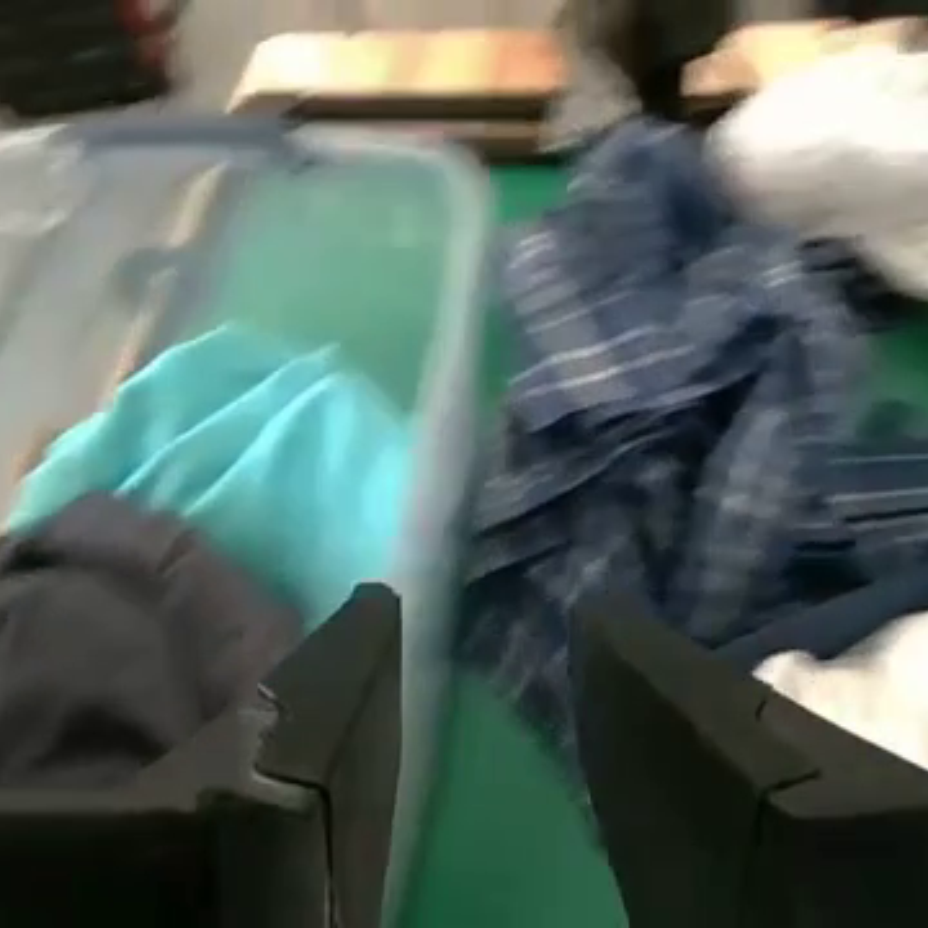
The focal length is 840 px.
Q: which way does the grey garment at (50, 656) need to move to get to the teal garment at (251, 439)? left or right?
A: Right
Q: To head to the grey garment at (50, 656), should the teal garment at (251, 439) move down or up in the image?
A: Down
